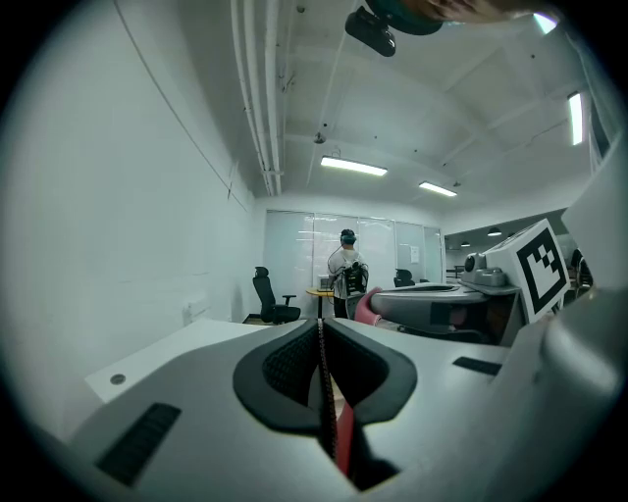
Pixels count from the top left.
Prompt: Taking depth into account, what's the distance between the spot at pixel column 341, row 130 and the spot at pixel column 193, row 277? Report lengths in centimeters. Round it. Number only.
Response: 299

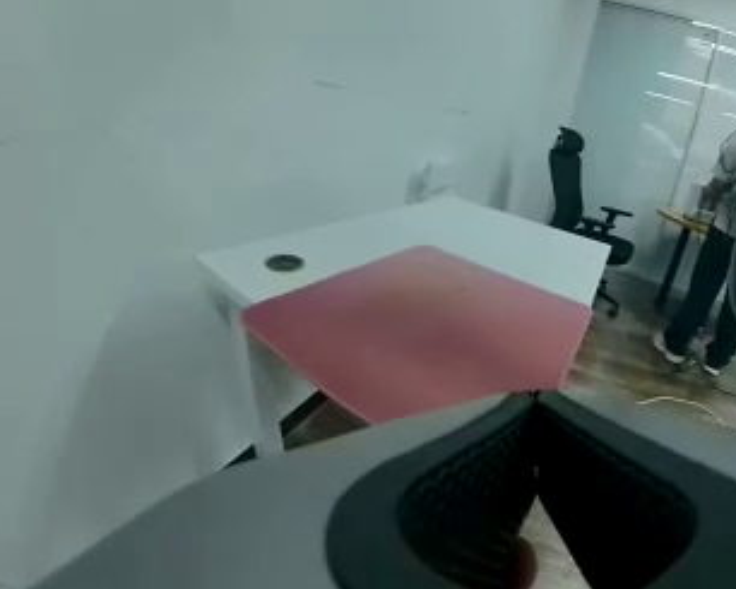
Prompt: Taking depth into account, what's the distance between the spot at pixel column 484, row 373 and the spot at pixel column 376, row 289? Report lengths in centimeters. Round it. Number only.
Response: 23

